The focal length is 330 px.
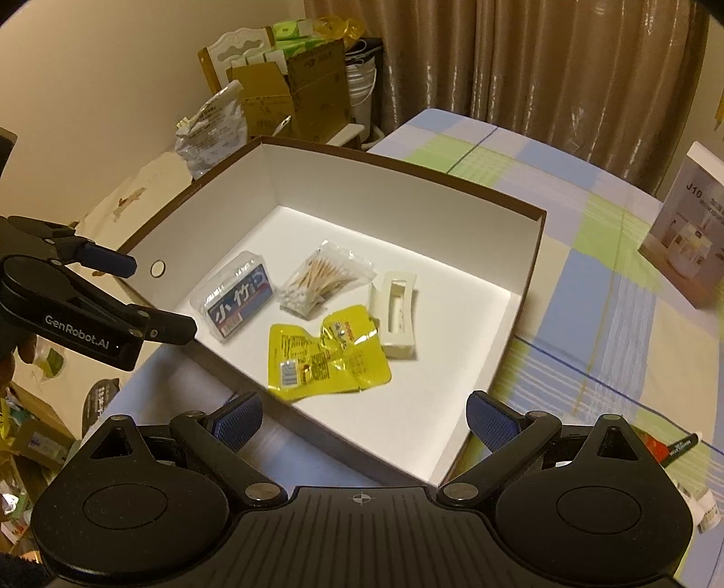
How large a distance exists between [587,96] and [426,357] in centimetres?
144.2

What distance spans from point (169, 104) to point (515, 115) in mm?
1562

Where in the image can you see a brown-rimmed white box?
[534,253]

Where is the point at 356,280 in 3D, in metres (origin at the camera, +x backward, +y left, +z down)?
(-0.364, 0.004, -0.034)

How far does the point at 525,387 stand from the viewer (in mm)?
286

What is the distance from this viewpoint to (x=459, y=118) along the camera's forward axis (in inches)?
23.24

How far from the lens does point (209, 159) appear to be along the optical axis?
2.978ft

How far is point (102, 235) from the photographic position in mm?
917

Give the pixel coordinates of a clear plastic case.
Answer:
(238, 304)

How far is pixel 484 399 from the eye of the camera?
11.7cm

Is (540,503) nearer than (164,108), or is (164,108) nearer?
(540,503)

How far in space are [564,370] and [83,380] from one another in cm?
94.0

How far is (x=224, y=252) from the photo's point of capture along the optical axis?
40.3 cm

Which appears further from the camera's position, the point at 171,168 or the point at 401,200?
the point at 171,168

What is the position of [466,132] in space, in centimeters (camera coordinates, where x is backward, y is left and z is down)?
(-55.5, -20.5, -34.5)

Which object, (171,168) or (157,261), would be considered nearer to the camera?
(157,261)

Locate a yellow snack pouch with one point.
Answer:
(326, 358)

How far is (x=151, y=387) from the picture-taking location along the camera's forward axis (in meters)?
0.301

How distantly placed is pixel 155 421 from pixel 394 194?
0.341 meters

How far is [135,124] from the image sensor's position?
3.355 feet
